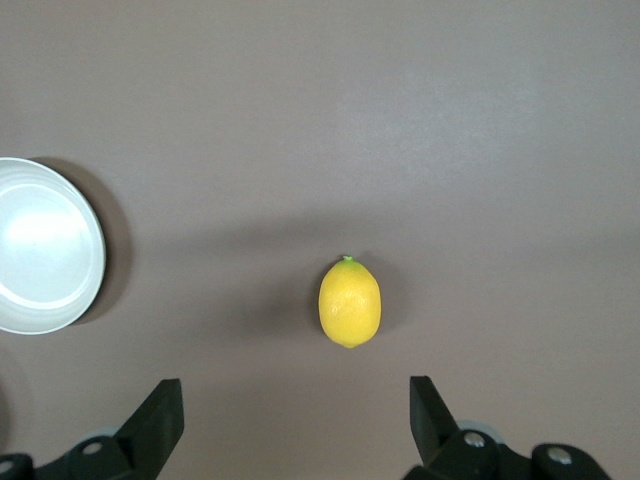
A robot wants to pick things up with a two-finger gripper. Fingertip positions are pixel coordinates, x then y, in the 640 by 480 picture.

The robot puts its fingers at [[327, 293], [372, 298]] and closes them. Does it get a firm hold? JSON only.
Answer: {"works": false, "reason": "too_narrow"}

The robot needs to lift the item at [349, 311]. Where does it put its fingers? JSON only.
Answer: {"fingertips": [[310, 300], [390, 301]]}

